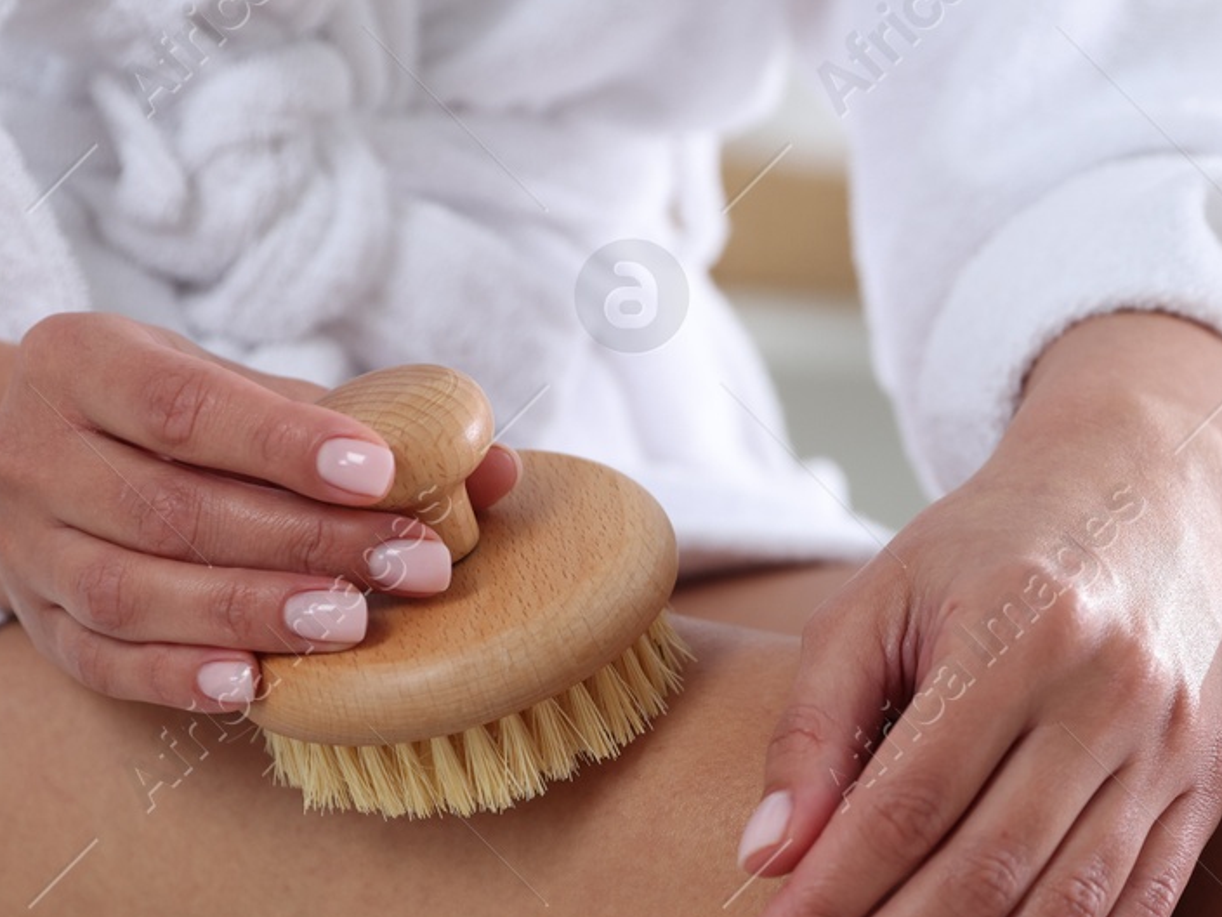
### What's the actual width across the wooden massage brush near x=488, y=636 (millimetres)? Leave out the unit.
86

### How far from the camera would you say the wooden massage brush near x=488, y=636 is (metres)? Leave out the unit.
0.670

